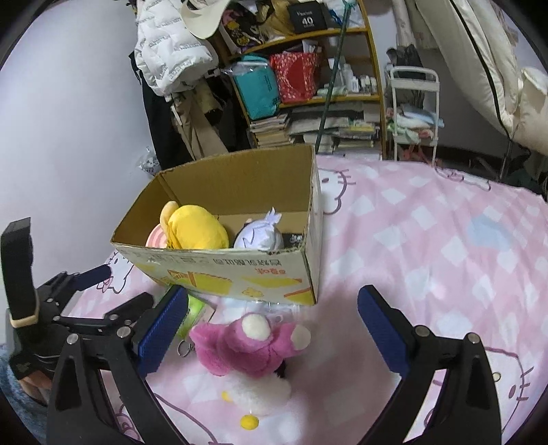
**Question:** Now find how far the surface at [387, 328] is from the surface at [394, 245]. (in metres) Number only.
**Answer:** 0.191

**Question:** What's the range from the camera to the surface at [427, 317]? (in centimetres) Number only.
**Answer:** 16.1

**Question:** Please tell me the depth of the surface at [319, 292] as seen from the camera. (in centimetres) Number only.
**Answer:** 22.3

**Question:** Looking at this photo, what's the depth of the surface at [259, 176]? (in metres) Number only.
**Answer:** 0.272

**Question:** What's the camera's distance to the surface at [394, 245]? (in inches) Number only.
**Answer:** 9.1

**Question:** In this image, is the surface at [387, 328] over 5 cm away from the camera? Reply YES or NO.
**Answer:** YES

